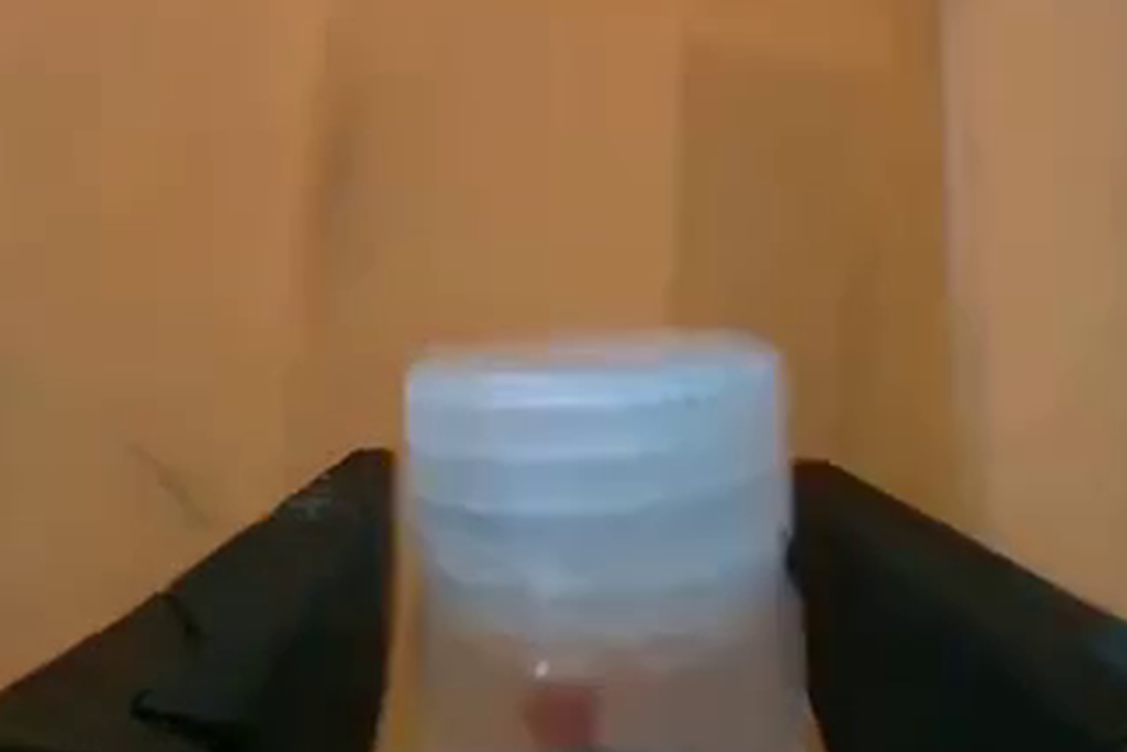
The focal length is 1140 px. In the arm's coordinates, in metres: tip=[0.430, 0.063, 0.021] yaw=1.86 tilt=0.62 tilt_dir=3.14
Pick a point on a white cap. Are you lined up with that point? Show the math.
White cap: pixel (593, 599)
Spot straight below the gripper: (606, 518)
Error right in the picture ~ -0.006 m
Error up in the picture ~ -0.007 m
Picture right, in the arm's axes = (cos(yaw), sin(yaw)) = (cos(1.86), sin(1.86)) = (-0.285, 0.958)
Picture up, in the arm's axes = (-sin(yaw), cos(yaw)) = (-0.958, -0.285)
Move = error right * picture right + error up * picture up = -0.006 * (-0.285, 0.958) + (-0.007) * (-0.958, -0.285) = (0.008, -0.004) m
Goal = tip + move = (0.430, 0.063) + (0.008, -0.004) = (0.438, 0.059) m
Length of the move = sqrt(0.008**2 + (-0.004)**2) = 0.009 m
Lined up (within 0.02 m)? 0.009 < 0.02, so yes
